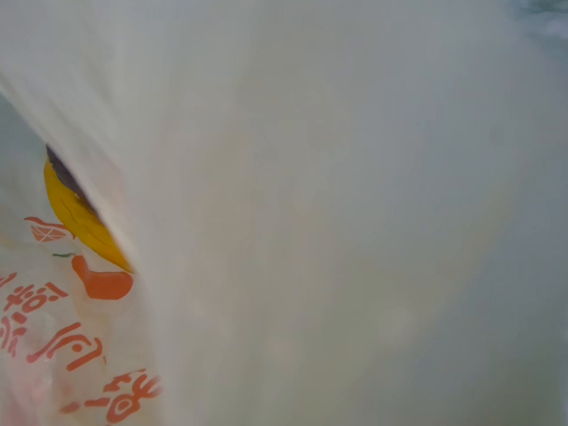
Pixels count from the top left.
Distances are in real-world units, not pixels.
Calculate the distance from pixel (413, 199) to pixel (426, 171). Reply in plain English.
As the crow flies, pixel (413, 199) to pixel (426, 171) is 1.8 cm.
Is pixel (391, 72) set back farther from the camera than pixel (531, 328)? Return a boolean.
True
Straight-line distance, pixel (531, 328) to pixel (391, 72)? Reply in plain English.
The estimated distance from pixel (391, 72) to pixel (531, 328) is 16.7 cm.
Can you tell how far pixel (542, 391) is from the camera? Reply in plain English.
Pixel (542, 391) sits 16.7 cm from the camera.
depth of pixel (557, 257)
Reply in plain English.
The scene depth at pixel (557, 257) is 17.1 cm.
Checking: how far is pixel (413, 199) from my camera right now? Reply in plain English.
The camera sees pixel (413, 199) at a depth of 19.2 cm.
